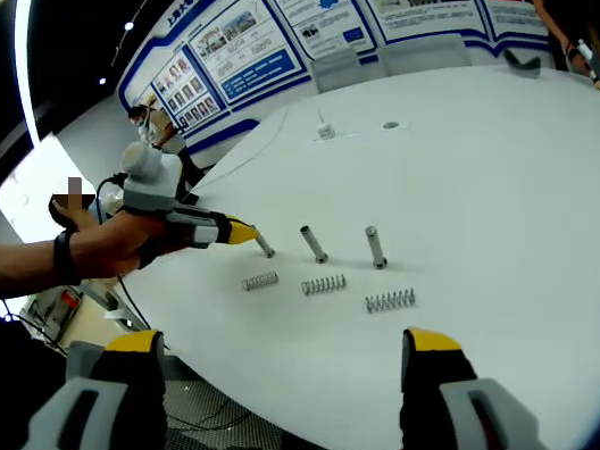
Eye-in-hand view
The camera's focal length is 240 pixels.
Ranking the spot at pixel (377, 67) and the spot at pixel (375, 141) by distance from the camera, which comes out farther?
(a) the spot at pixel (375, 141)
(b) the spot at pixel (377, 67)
b
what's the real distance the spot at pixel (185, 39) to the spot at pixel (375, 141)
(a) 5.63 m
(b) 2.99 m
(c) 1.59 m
b
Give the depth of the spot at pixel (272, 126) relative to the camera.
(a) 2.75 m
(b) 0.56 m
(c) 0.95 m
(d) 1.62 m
c
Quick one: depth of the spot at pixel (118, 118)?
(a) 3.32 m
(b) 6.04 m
a
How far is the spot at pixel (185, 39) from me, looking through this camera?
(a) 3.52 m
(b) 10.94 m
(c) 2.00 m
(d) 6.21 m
c
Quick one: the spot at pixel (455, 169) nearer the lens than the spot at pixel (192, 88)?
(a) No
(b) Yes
b
